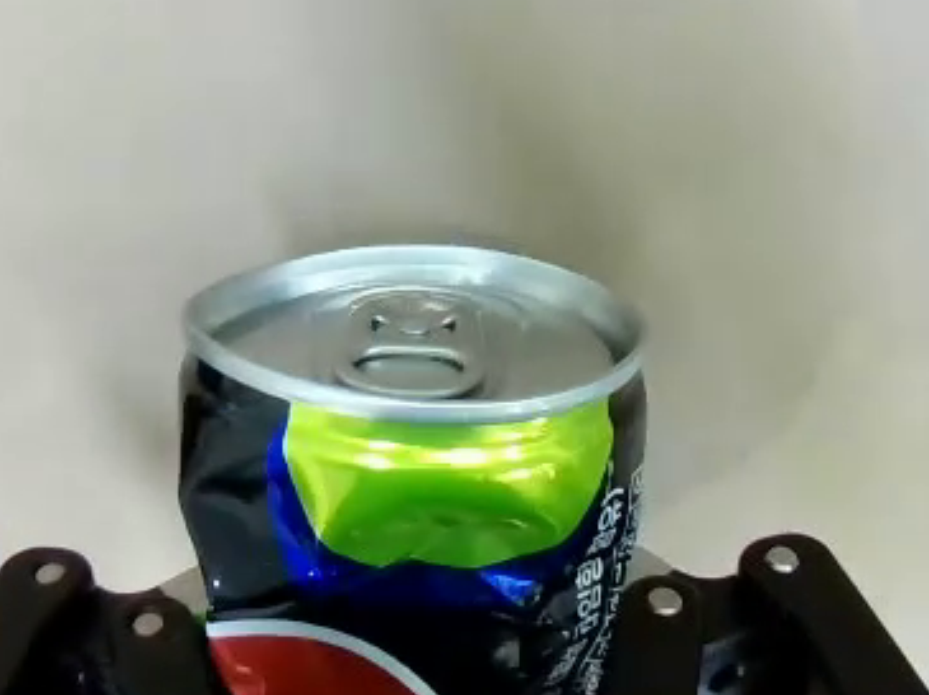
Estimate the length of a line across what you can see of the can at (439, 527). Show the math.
Actual size ~ 5.3 cm
Opposite edges: (191, 539), (636, 518)
Apparent size = sqrt((636 - 191)**2 + (539 - 518)**2) = 445 px
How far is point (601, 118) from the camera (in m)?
0.13
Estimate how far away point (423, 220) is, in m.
0.14
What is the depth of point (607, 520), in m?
0.10
